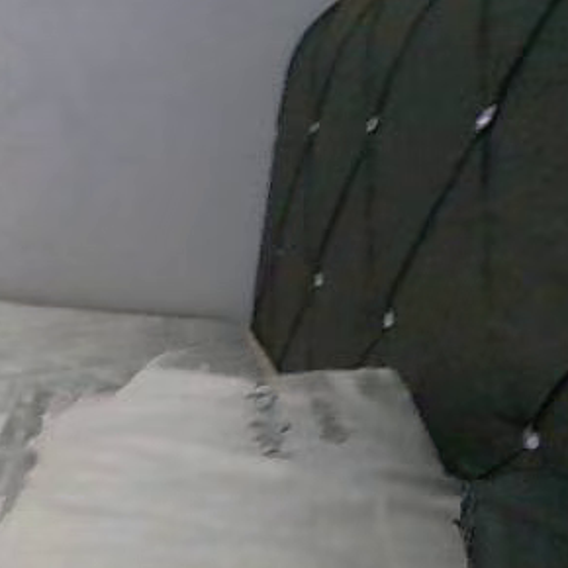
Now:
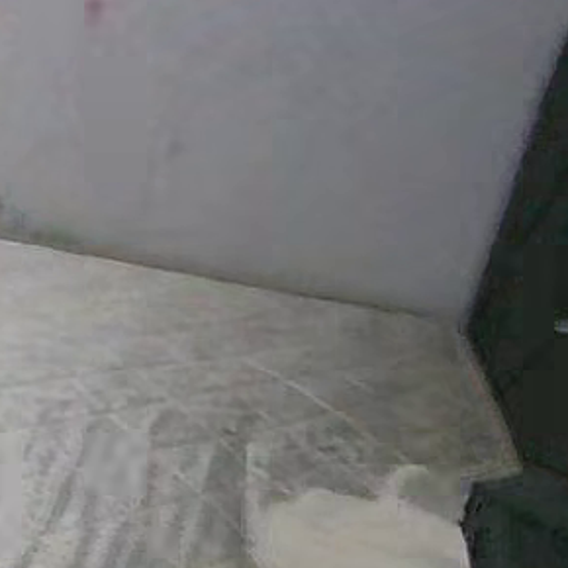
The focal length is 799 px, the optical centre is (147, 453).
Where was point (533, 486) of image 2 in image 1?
on the gripper
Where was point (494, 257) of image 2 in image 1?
[263, 255]
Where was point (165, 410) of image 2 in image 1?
out of view
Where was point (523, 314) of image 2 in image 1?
[287, 286]
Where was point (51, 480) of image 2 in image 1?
out of view
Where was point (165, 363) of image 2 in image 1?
out of view
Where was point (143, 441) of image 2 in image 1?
out of view
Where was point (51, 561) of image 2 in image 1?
out of view
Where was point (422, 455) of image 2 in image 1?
hidden
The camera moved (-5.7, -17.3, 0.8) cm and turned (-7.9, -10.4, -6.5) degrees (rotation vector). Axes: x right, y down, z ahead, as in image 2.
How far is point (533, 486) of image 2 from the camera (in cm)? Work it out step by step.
Match in image 1: it moves with the camera, so can't triangulate
Depth ≈ 9.4 cm
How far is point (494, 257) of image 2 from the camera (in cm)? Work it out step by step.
Match in image 1: (263, 255)
Lens distortion: small
Corrected for the turn = (263, 255) rotated by (7.9, 10.4, 6.5) degrees = (457, 145)
Disparity in y = 145 - 257 = -112 px
Pixels from centre = 145 - 453 = -308 px
Depth = (focal length * move down - pixels from centre * move ahead) / disparity = (799 * (-17.3) - (-308) * 0.8) / (-112) = (-13822.7 - (-246.4)) / (-112) = -13576.3 / (-112) = 121.2 cm
